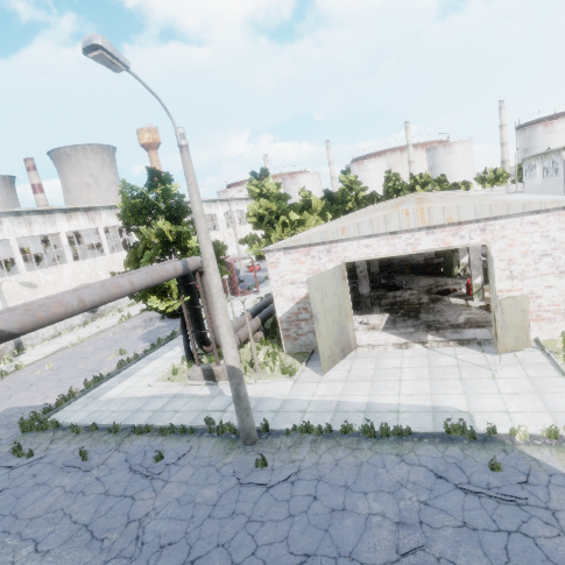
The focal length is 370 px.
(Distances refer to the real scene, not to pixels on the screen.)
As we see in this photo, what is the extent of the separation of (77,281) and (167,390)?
21.3 m

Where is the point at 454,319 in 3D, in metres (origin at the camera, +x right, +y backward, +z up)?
(8.26, -17.38, -1.79)

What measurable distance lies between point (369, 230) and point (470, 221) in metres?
3.74

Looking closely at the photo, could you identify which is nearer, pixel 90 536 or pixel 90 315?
pixel 90 536

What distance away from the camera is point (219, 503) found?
900 centimetres

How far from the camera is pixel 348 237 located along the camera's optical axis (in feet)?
49.8

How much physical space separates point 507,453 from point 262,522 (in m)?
5.94

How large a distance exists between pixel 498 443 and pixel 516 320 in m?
5.63

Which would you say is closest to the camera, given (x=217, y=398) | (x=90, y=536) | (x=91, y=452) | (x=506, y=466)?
(x=506, y=466)

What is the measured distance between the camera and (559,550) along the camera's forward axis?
619 centimetres

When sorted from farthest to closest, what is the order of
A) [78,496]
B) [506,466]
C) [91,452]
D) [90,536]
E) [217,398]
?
1. [217,398]
2. [91,452]
3. [78,496]
4. [90,536]
5. [506,466]

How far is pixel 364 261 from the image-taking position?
824 inches

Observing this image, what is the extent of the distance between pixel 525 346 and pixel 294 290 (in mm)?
9332

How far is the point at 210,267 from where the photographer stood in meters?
10.1

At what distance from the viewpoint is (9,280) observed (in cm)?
2764

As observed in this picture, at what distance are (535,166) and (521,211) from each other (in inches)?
1820

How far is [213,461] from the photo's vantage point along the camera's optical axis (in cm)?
1065

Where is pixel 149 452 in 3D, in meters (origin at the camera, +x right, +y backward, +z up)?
(-4.07, -11.68, -5.25)

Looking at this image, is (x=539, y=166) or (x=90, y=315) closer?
(x=90, y=315)

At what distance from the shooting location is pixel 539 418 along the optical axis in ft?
31.3

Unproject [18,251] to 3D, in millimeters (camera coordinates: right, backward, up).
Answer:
(-19296, -28402, 2285)

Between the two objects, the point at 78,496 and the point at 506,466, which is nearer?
the point at 506,466

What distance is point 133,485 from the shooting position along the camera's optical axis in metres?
10.4
